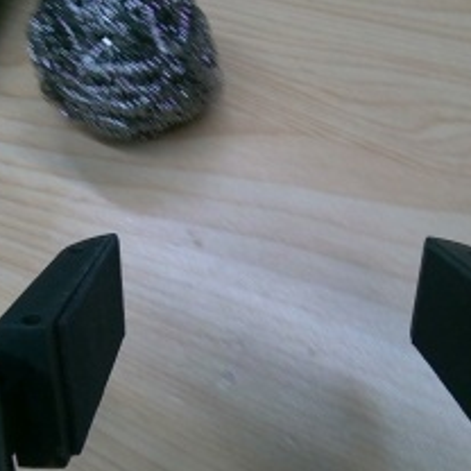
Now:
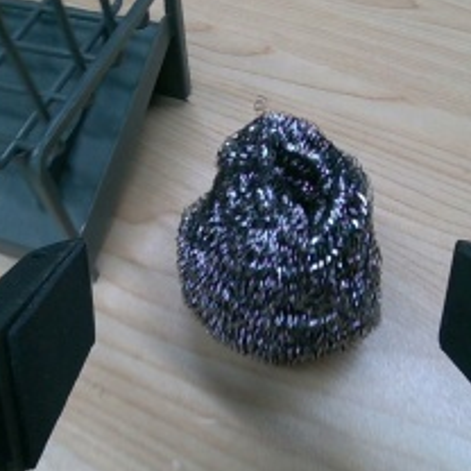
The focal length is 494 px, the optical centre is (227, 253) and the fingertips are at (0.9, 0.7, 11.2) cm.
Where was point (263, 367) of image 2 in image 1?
[127, 157]
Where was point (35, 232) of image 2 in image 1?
out of view
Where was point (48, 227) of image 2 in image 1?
out of view
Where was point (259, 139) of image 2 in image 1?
out of view
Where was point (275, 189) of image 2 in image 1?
out of view
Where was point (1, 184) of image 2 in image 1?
out of view
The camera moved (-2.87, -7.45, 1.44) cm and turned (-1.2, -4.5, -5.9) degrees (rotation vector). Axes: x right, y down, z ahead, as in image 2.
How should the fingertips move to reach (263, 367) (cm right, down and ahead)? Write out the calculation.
Match in image 1: (127, 157)
Lens distortion: small
Without the rotation = (127, 157) rotated by (1.2, 4.5, 5.9) degrees = (177, 140)
Shift in y = 140 - 367 = -227 px
Pixels from centre = 140 - 253 = -113 px
Depth = (focal length * move down - pixels from centre * move ahead) / shift = (494 * (-7.45) - (-113) * 1.44) / (-227) = (-3680.3 - (-162.72)) / (-227) = -3517.58 / (-227) = 15.5 cm
Right of the camera = (x - centre x) * depth / focal length = (263 - 227) * 15.5 / 494 = 1.1 cm
Down from the camera = (y - centre y) * depth / focal length = (367 - 253) * 15.5 / 494 = 3.6 cm
From the fingertips = (right, down, depth) - fingertips = (1.1, 3.6, 15.5) - (0.9, 0.7, 11.2) = (0.2, 2.9, 4.3) cm
Is that point where the fingertips would close? no
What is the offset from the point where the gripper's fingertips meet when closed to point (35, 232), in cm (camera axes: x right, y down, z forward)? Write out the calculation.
Match in image 1: out of view, so can't triangulate
Depth: about 16.6 cm
Right of the camera = (x - centre x) * depth / focal length = (35 - 227) * 16.6 / 494 = -6.5 cm
Down from the camera = (y - centre y) * depth / focal length = (232 - 253) * 16.6 / 494 = -0.7 cm
From the fingertips = (right, down, depth) - fingertips = (-6.5, -0.7, 16.6) - (0.9, 0.7, 11.2) = (-7.4, -1.4, 5.4) cm
Is that point where the fingertips would close? no
